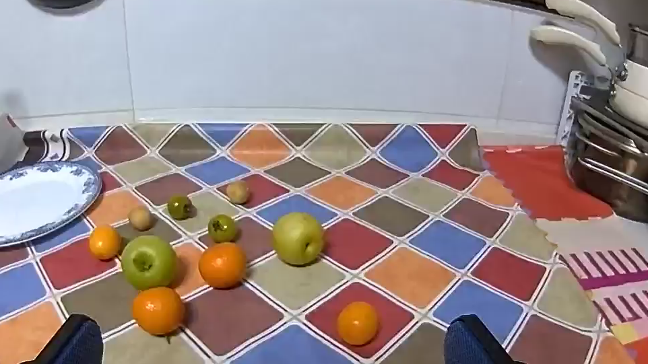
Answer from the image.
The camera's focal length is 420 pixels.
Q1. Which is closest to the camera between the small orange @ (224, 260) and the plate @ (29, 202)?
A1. The closer one is the small orange.

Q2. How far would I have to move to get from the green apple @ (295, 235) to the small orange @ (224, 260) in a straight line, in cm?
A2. About 6.6 cm, straight-line.

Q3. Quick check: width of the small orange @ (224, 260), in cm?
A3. It measures about 4.0 cm.

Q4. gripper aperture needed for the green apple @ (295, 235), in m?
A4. I'd say 0.046 m.

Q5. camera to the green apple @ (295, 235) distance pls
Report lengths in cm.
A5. 36.5 cm, roughly.

